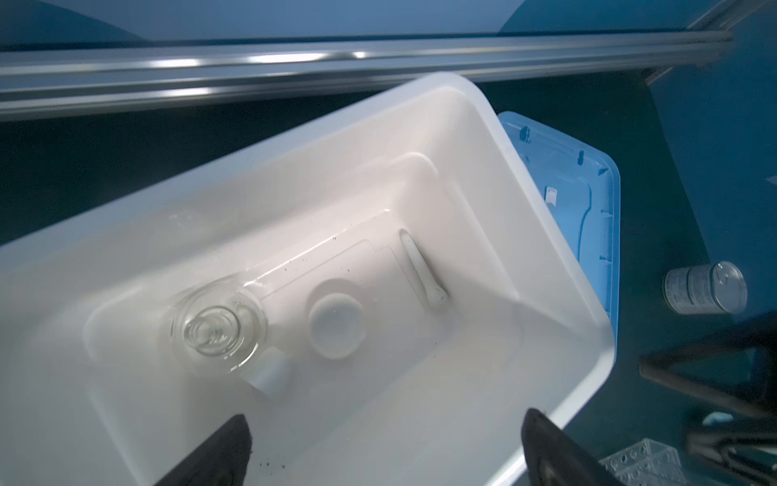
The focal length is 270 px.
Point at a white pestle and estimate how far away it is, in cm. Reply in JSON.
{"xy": [419, 270], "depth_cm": 34.1}
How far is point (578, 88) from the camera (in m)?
0.48
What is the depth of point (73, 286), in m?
0.14
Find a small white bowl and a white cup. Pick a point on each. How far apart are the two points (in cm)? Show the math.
Small white bowl: pixel (336, 325), depth ≈ 31.3 cm
White cup: pixel (272, 375), depth ≈ 27.1 cm
Offset across the image ≈ 6.9 cm
Depth offset = 31.3 - 27.1 = 4.2 cm
Distance = √(offset across the image² + depth offset²) = √(6.9² + 4.2²) = 8.1 cm
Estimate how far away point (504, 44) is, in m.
0.34
